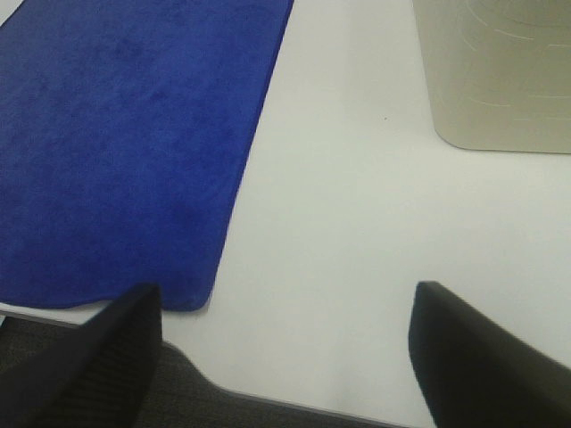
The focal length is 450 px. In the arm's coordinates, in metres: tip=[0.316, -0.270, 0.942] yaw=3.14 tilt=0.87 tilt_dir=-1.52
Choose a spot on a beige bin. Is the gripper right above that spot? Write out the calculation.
Beige bin: pixel (496, 55)
Going straight down, the gripper lands at: (296, 394)
Error right in the picture ≈ 0.148 m
Error up in the picture ≈ 0.213 m
Picture right, in the arm's axes = (cos(yaw), sin(yaw)) = (cos(3.14), sin(3.14)) = (-1.000, 0.002)
Picture up, in the arm's axes = (-sin(yaw), cos(yaw)) = (-0.002, -1.000)
Move = error right × picture right + error up × picture up = 0.148 × (-1.000, 0.002) + 0.213 × (-0.002, -1.000) = (-0.148, -0.213) m
New position = tip + move = (0.316, -0.270) + (-0.148, -0.213) = (0.168, -0.483) m
Distance to move = √((-0.148)² + (-0.213)²) = 0.259 m
Lined up (within 0.02 m)? 0.259 ≥ 0.02, so no
